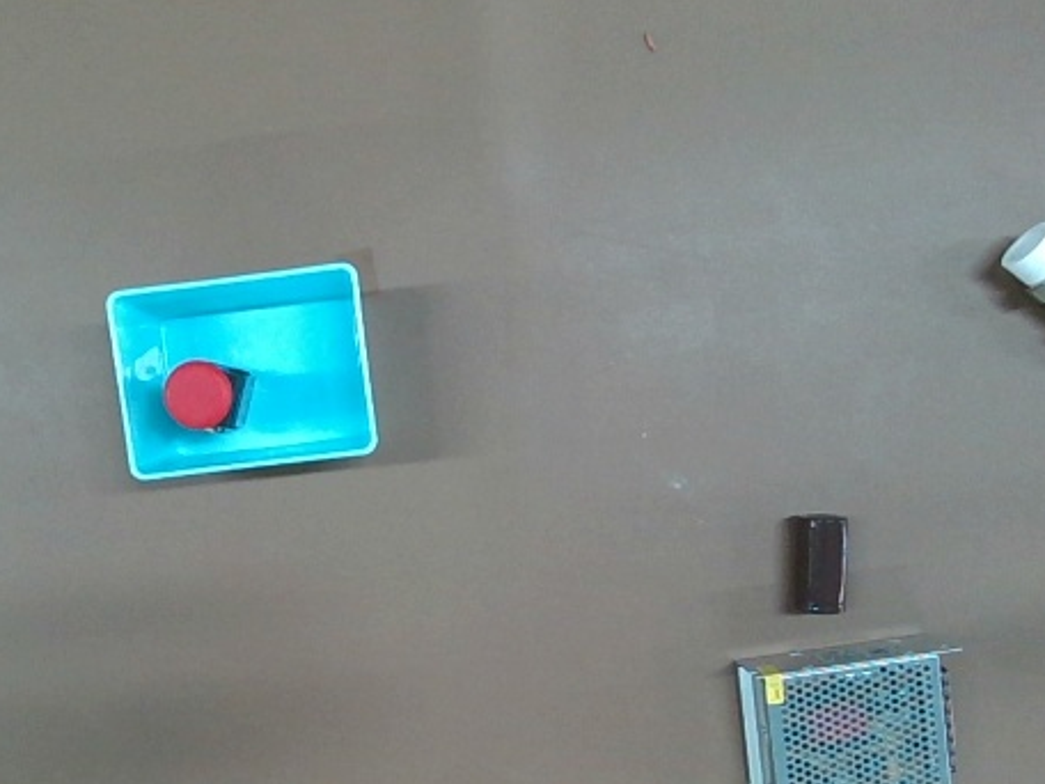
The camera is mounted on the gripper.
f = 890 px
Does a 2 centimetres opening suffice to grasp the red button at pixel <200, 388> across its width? nope
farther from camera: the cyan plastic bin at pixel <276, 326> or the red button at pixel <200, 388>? the cyan plastic bin
